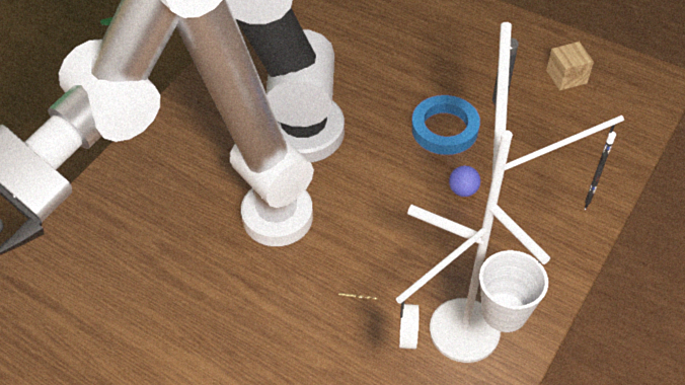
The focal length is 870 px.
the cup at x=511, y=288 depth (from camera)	1.03 metres
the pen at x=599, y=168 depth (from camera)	1.01 metres
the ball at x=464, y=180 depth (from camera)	1.39 metres
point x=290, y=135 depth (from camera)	1.47 metres
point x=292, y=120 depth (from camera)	1.40 metres
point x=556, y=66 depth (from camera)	1.56 metres
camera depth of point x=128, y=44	0.97 metres
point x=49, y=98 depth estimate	2.62 metres
